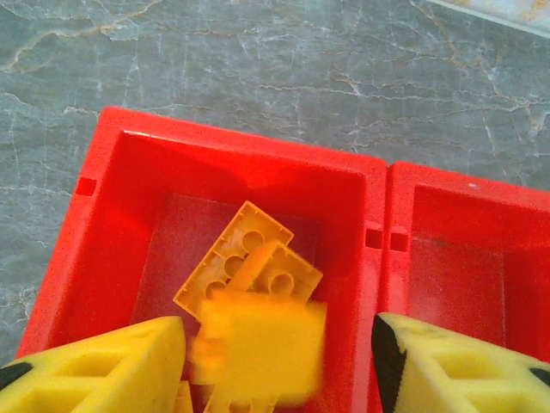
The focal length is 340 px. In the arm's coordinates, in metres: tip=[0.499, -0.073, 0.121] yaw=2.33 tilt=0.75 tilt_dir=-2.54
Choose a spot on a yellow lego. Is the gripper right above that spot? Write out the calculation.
Yellow lego: at (251, 227)
Where the gripper would land: (260, 325)
Offset right in the picture ≈ -0.003 m
Offset up in the picture ≈ 0.045 m
Picture right, in the arm's axes = (cos(yaw), sin(yaw)) = (cos(2.33), sin(2.33)) = (-0.688, 0.725)
Picture up, in the arm's axes = (-sin(yaw), cos(yaw)) = (-0.725, -0.688)
Move = offset right * picture right + offset up * picture up = -0.003 * (-0.688, 0.725) + 0.045 * (-0.725, -0.688) = (-0.031, -0.033) m
Goal = tip + move = (0.499, -0.073) + (-0.031, -0.033) = (0.468, -0.106) m
Distance to move = sqrt((-0.031)^2 + (-0.033)^2) = 0.045 m
Lined up (within 0.02 m)? 0.045 >= 0.02, so no
